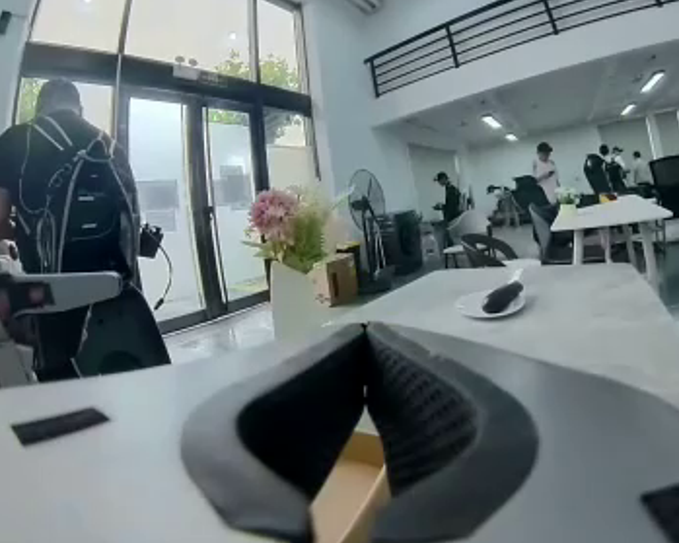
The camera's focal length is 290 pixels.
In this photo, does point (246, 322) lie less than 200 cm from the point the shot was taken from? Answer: no
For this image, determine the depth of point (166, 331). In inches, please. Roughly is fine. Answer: Roughly 106 in.
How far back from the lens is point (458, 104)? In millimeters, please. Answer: Roughly 3824 mm from the viewpoint.
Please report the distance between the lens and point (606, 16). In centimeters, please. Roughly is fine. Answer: About 178 cm from the camera.
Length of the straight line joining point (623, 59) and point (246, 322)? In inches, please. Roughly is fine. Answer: 210 in or so.
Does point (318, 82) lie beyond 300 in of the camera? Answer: no
